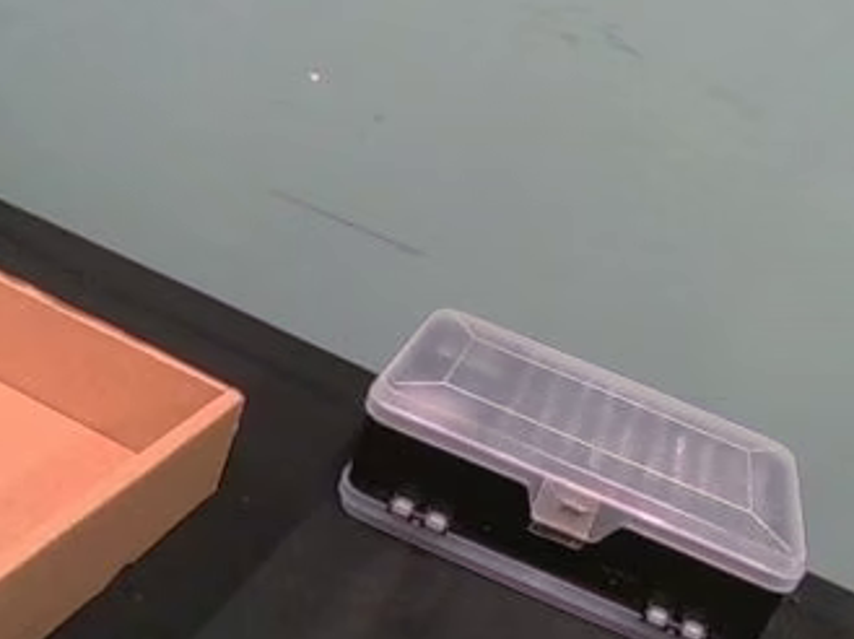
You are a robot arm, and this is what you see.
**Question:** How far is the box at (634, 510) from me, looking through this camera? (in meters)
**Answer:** It's about 0.336 m away.

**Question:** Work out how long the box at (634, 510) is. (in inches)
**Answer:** Estimated 6.0 in.

